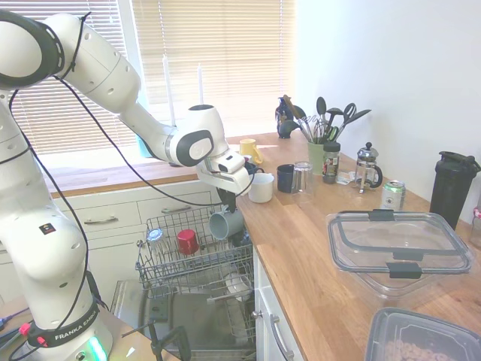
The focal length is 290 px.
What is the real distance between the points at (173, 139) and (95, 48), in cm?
25.8
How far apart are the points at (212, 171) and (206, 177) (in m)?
0.073
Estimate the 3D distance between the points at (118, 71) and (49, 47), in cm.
12.3
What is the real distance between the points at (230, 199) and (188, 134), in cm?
27.4
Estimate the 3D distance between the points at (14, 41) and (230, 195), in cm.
61.9
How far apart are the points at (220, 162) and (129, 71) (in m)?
0.324
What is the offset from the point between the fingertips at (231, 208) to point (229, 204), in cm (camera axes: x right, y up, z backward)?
-0.4, 1.4, 2.8
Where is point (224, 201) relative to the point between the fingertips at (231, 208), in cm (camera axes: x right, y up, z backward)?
-2.1, 2.3, 1.6
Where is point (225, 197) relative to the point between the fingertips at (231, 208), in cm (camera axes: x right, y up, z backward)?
-1.8, 3.8, 2.4
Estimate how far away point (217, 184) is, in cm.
89.2
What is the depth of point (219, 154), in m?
0.807
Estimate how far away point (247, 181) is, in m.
0.828
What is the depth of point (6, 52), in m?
0.395
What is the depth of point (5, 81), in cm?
41.4
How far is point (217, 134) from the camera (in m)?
0.782
